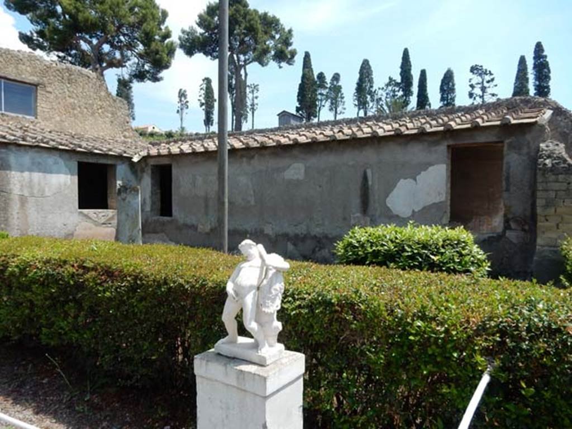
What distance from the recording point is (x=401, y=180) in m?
8.00

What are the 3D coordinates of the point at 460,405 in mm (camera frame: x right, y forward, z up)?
(1038, 2424, -1138)

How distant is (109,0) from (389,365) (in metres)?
28.9

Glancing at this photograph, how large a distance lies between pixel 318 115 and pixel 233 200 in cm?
3787

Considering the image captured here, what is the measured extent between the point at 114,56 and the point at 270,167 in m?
23.0

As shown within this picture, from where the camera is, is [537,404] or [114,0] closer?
[537,404]

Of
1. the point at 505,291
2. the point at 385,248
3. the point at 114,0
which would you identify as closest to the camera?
the point at 505,291

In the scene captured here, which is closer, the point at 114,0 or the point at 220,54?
the point at 220,54

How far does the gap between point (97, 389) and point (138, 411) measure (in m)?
0.63

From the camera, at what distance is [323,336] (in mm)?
2852

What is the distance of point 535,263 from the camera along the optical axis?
6719 mm

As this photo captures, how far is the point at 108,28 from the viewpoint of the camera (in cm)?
2548

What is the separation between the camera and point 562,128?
38.5ft

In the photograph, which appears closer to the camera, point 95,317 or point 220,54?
point 95,317

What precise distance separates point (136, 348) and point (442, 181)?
6.08m

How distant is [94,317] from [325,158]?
6.06 metres

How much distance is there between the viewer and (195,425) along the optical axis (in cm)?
331

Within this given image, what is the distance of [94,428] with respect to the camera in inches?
138

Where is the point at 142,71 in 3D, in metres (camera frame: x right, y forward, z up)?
(-10.02, 28.38, 9.98)

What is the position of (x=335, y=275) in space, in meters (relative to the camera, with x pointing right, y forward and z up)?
(0.41, 3.40, -0.51)

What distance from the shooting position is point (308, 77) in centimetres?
4250

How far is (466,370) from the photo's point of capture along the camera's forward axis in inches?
95.0

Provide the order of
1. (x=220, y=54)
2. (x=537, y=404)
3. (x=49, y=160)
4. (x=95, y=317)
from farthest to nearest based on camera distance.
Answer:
(x=49, y=160)
(x=220, y=54)
(x=95, y=317)
(x=537, y=404)
